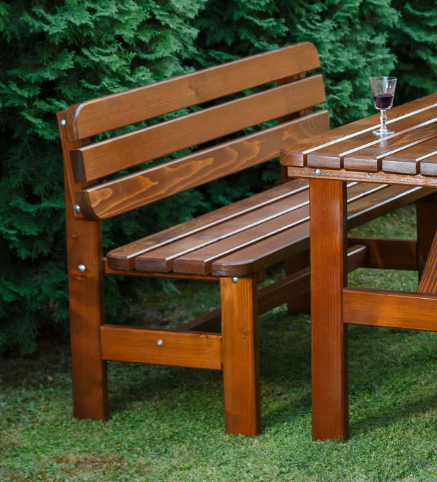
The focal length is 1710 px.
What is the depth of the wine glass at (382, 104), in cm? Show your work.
Edge pixels: (383, 76), (383, 135)
True size ≈ 20.7 cm
Size in pixels = 135 - 76 = 59 px
Distance from the camera = focal length × true size / size in pixels = 1710 × 20.7 / 59 = 599.9 cm
